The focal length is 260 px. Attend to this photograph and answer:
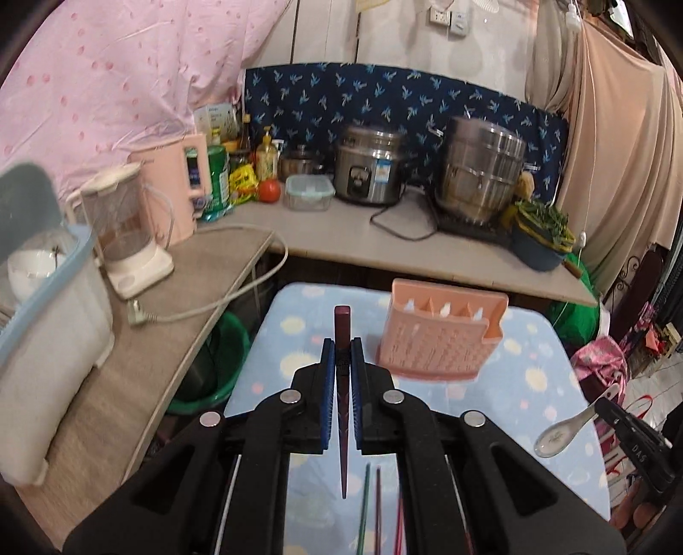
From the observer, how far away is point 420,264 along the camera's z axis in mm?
611

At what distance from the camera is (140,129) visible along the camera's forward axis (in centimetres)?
45.6

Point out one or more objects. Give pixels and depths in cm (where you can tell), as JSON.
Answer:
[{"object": "dark red chopstick", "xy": [341, 384]}, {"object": "pink perforated utensil holder", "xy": [439, 341], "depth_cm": 34.3}, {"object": "spotted blue tablecloth", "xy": [546, 363], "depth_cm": 41.4}]

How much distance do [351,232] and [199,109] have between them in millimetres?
743

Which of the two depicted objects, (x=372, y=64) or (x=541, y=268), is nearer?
(x=541, y=268)

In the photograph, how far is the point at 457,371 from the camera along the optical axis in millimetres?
381

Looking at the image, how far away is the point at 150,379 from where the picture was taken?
267 millimetres

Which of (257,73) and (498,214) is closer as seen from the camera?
(498,214)

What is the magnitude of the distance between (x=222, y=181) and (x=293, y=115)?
0.530 meters

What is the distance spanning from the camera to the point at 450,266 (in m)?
0.623

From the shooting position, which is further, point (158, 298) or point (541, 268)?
point (541, 268)

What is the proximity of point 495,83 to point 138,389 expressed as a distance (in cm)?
150.7

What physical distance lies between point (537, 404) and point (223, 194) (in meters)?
0.906

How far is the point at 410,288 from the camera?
370 mm

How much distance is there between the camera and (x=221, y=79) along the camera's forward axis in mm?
707

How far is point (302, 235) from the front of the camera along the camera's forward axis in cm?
66.8

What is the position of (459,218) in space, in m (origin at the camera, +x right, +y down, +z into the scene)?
(0.368, -0.183, 0.756)

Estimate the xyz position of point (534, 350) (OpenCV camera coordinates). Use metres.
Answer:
(0.419, 0.160, 0.445)
